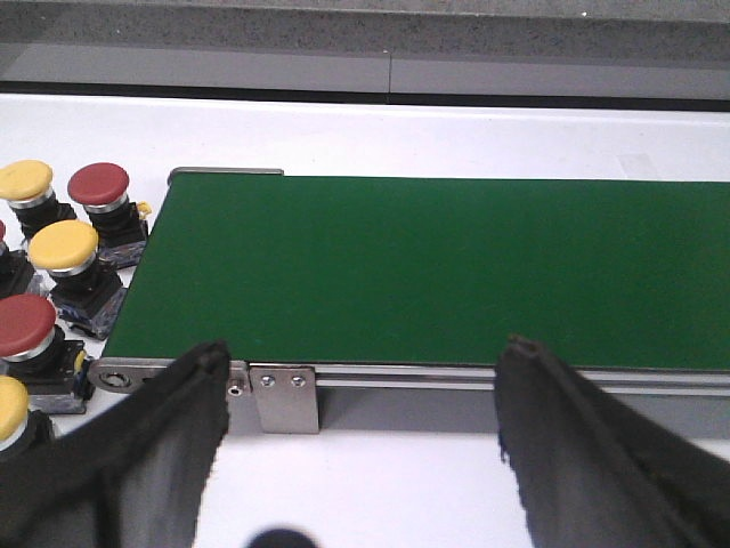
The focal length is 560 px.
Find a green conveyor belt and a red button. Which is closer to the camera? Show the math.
Green conveyor belt: at (294, 268), depth ≈ 32.8 cm
Red button: at (97, 183), depth ≈ 36.7 cm
Compare the depths: 32.8 < 36.7
Closer to the camera: green conveyor belt
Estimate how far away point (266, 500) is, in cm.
30.3
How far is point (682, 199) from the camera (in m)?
0.372
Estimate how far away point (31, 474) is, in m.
0.067
